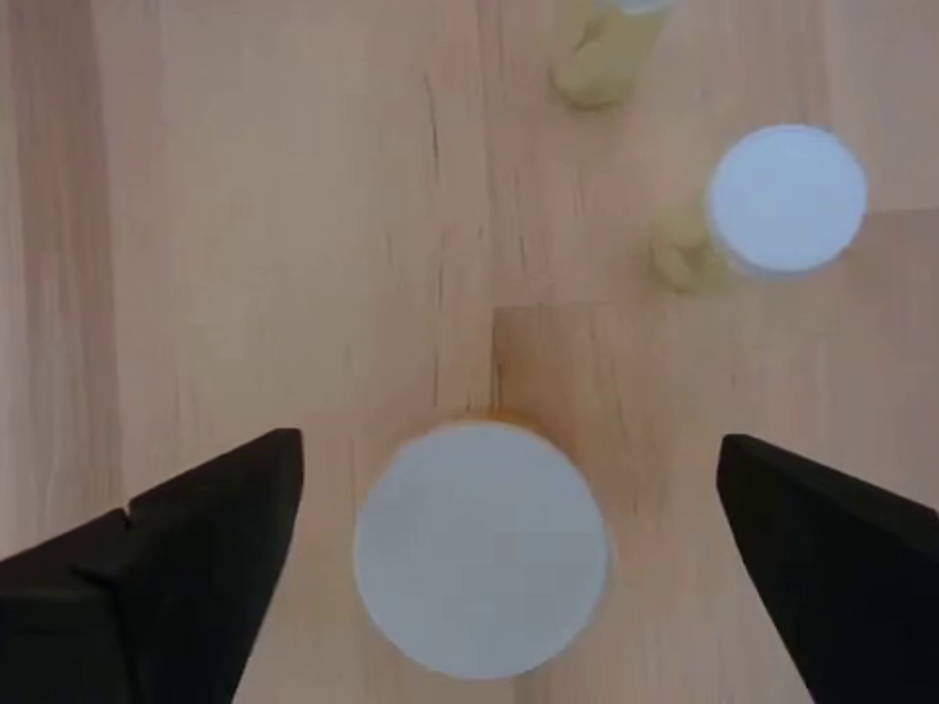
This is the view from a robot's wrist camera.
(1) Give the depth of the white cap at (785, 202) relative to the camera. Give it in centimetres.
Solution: 11.2 cm.
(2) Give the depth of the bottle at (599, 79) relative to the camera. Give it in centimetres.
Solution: 16.3 cm.
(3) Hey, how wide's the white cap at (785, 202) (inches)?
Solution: 1.1 in.
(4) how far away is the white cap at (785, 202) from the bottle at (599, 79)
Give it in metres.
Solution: 0.071 m.
